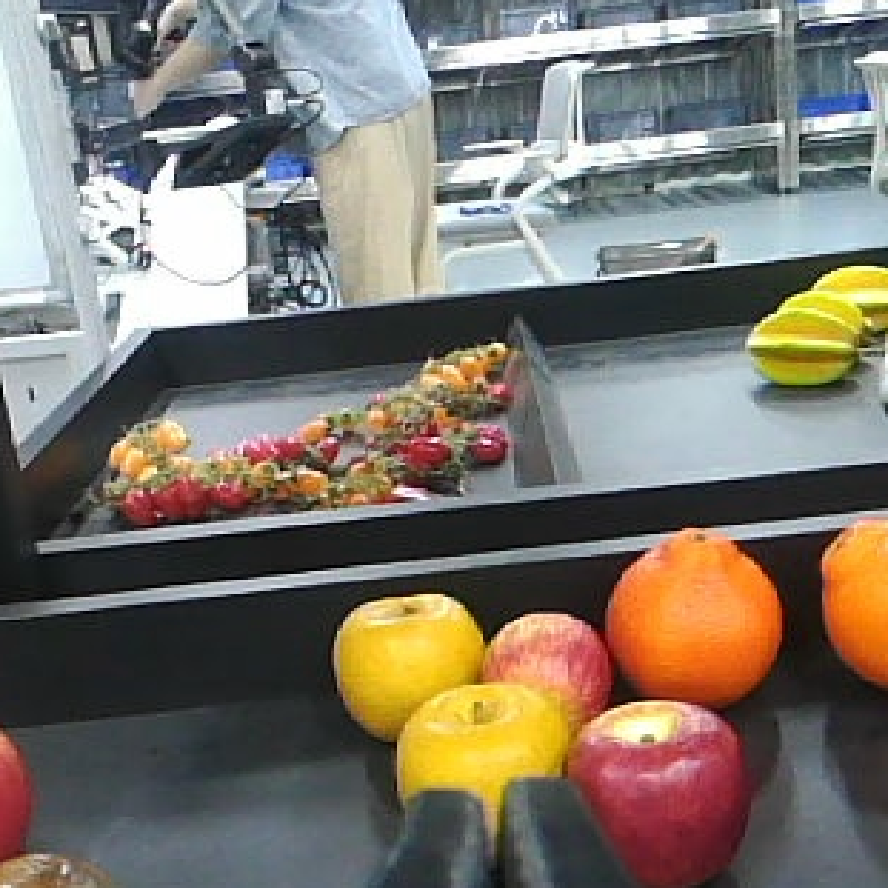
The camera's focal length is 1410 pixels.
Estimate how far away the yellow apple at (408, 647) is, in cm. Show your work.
Real size ~ 8.1 cm
Edges: (342, 697), (464, 607)
Size in pixels = sqrt((464 - 342)**2 + (697 - 607)**2) = 152 px
Distance = focal length * real size / size in pixels = 1410 * 8.1 / 152 = 75.1 cm
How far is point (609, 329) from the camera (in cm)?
158.9
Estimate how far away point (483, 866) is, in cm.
10.0
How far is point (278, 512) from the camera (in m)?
1.165
